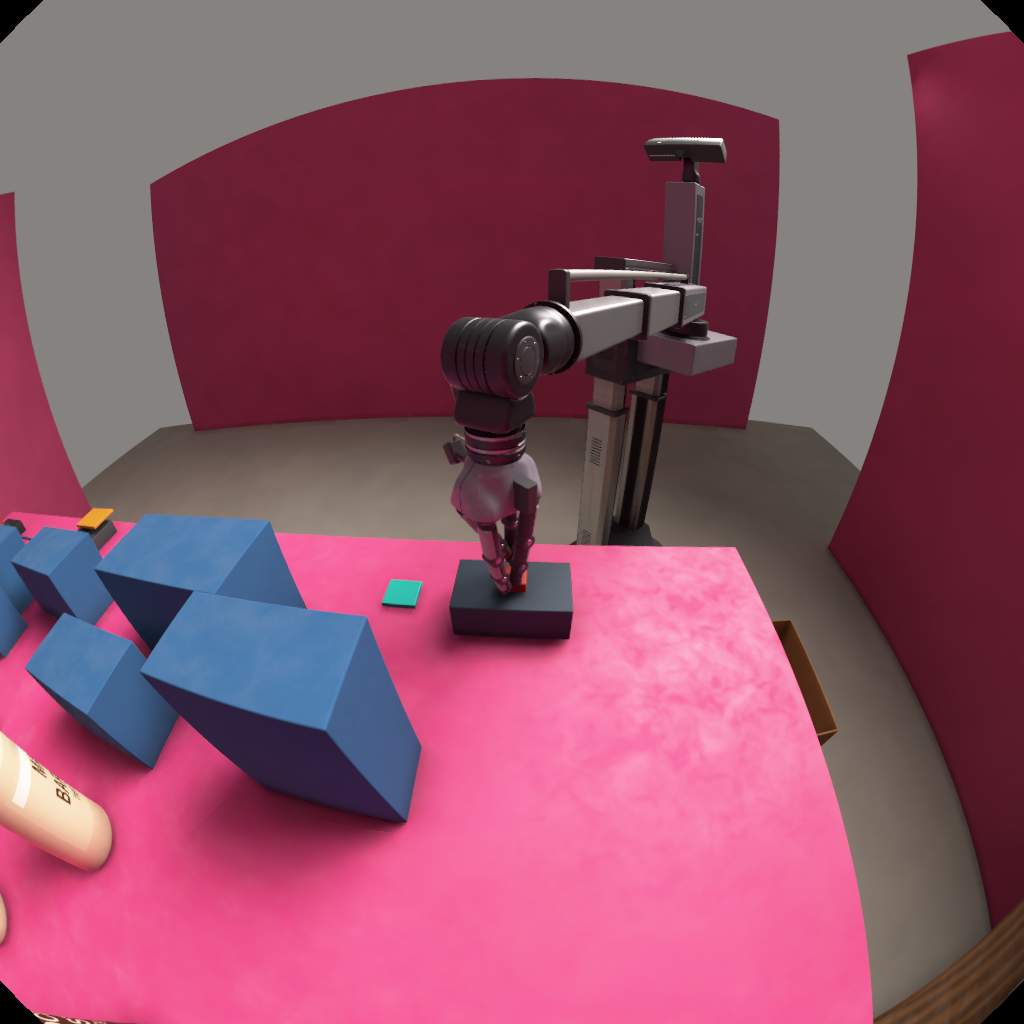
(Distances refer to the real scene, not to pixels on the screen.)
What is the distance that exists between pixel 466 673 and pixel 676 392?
3.03 m

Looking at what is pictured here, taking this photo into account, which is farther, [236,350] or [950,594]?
[236,350]

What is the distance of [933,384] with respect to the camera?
39.33 inches

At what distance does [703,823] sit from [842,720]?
1299 mm

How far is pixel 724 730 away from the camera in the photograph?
389 millimetres

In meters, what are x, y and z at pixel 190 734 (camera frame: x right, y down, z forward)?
(-0.400, 0.277, 0.360)

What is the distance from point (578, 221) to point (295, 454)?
2.57 meters

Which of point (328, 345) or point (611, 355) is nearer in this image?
point (611, 355)

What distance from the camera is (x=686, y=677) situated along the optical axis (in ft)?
1.49

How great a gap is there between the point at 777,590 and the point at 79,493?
4.42 meters

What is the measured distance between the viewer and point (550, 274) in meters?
0.40

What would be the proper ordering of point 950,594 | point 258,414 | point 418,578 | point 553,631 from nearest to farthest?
point 553,631 < point 418,578 < point 950,594 < point 258,414

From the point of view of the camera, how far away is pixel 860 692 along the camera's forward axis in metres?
1.10

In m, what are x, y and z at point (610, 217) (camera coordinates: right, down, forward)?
(0.661, -1.976, 2.272)

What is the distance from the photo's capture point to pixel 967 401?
828 mm

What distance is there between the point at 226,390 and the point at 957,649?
16.725 ft

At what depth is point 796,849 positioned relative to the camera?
0.832 ft

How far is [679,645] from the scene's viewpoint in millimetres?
497

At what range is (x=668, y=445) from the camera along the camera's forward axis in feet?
9.10

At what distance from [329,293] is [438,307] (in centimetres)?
87.3

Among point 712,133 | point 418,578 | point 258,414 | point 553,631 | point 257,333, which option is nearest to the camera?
point 553,631

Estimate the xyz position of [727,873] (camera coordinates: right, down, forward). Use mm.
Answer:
(205, 343, 253)
